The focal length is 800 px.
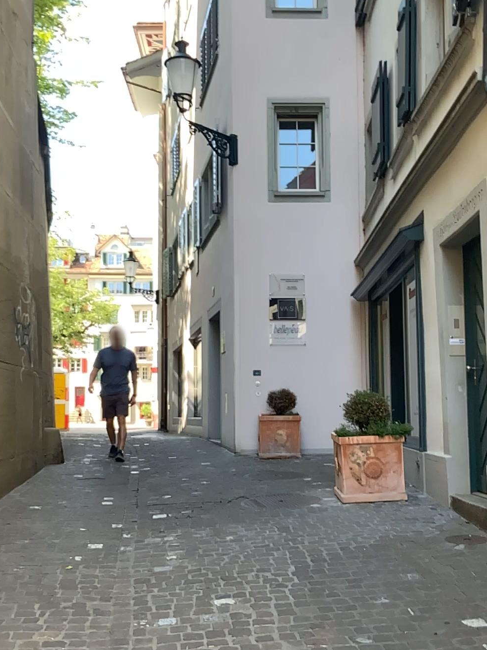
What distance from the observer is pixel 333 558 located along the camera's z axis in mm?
4814

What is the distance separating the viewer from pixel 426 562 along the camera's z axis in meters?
4.61

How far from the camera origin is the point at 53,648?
11.6ft

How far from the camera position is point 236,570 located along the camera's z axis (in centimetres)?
469

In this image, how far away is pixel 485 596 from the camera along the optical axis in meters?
4.00

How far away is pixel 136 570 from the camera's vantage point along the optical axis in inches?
187

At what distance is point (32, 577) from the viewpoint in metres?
4.60

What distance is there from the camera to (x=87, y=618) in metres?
3.92

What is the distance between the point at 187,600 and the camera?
13.7 feet
